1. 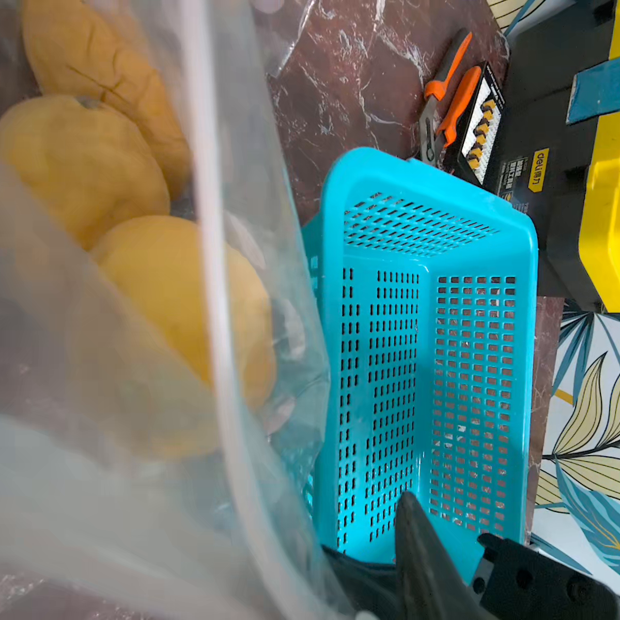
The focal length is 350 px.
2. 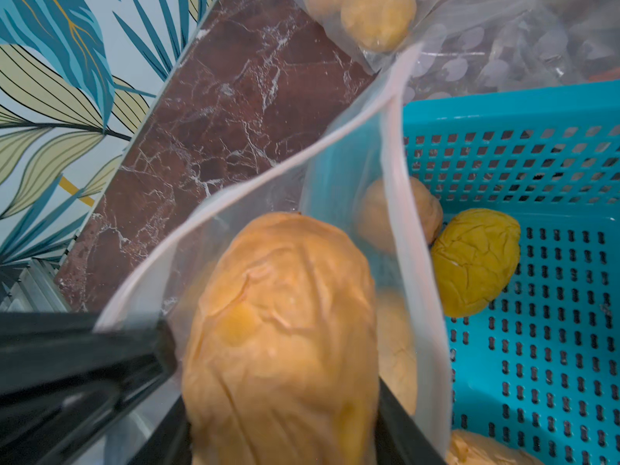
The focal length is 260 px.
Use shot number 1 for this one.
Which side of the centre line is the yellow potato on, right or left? left
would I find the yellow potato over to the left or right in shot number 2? right
